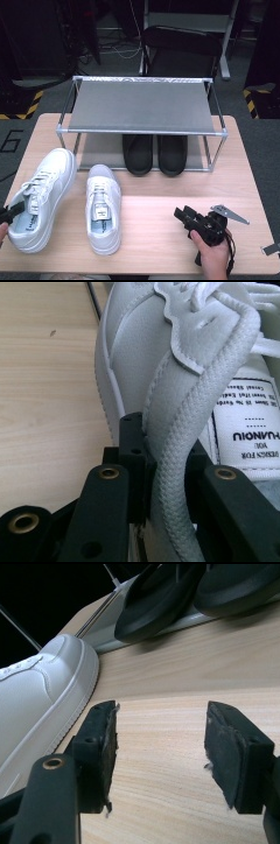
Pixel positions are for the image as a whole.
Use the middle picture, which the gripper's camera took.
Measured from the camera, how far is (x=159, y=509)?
0.082 meters

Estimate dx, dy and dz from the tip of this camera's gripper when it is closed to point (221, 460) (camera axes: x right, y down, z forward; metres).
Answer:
(0.033, 0.010, 0.007)

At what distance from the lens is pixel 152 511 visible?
8.5 centimetres

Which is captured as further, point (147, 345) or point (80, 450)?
point (80, 450)

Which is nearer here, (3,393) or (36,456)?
(36,456)

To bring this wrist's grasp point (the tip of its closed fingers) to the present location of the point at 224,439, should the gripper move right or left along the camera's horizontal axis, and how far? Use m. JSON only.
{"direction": "right", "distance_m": 0.036}

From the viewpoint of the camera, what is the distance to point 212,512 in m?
0.065

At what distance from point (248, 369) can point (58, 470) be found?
18.0 centimetres

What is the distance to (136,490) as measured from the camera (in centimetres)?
8.2

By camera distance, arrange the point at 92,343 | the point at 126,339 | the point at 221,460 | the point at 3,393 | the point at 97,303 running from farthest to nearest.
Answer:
the point at 97,303, the point at 92,343, the point at 3,393, the point at 126,339, the point at 221,460

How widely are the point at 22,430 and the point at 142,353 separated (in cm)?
17.1

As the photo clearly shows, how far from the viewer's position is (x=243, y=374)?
0.441ft

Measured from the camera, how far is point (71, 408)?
0.909 ft

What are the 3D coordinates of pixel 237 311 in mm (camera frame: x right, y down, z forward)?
(36, -40, 94)

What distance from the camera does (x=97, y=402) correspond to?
29.1 cm

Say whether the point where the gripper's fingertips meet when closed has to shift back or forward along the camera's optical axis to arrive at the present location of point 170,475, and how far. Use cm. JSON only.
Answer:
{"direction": "back", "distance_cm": 3.4}

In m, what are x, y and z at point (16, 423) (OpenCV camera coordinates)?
(-0.124, 0.002, 0.250)

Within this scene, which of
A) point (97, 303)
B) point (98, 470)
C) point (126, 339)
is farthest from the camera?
point (97, 303)

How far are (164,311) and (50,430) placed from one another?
0.179m

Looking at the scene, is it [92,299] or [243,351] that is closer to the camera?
[243,351]

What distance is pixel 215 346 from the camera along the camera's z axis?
8.6 cm

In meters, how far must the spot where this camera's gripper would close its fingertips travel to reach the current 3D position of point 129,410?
0.026

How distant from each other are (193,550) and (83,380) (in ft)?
0.849

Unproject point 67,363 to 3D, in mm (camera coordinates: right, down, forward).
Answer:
(-92, -74, 316)

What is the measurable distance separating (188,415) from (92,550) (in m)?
0.049

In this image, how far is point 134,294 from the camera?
0.513 feet

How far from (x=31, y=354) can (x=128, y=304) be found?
200mm
